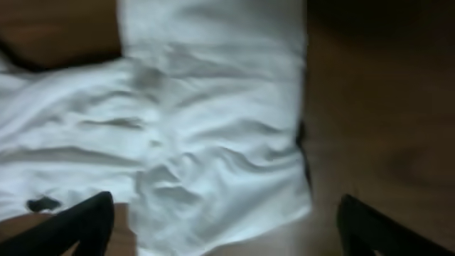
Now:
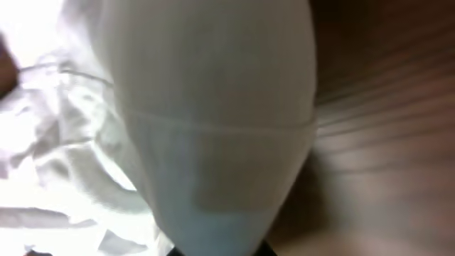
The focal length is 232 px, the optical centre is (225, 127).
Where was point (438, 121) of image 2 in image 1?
[436, 101]
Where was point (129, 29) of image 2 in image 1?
[281, 25]
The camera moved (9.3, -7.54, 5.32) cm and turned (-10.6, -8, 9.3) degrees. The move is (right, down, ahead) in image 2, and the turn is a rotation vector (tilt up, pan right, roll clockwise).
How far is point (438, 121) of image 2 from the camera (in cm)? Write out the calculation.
Same point in image 1: (436, 101)
Lens distortion: small
Corrected for the turn = (436, 101) rotated by (10.6, 8, -9.3) degrees = (507, 3)
Shift in y = 3 − 121 = -118 px
Pixels from centre = 3 − 127 = -124 px
Depth = (focal length × move down − pixels from centre × move ahead) / shift = (232 × (-7.54) − (-124) × 5.32) / (-118) = (-1749.28 − (-659.68)) / (-118) = -1089.6 / (-118) = 9.2 cm
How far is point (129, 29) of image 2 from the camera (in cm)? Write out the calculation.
Same point in image 1: (281, 25)
Lens distortion: small
Corrected for the turn = (281, 25) rotated by (10.6, 8, -9.3) degrees = (301, -50)
Shift in x = 301 − 129 = 172 px
Pixels from centre = 301 − 225 = 76 px
Depth = (focal length × move right − pixels from centre × move ahead) / shift = (232 × 9.3 − 76 × 5.32) / 172 = (2157.6 − 404.32) / 172 = 1753.28 / 172 = 10.2 cm
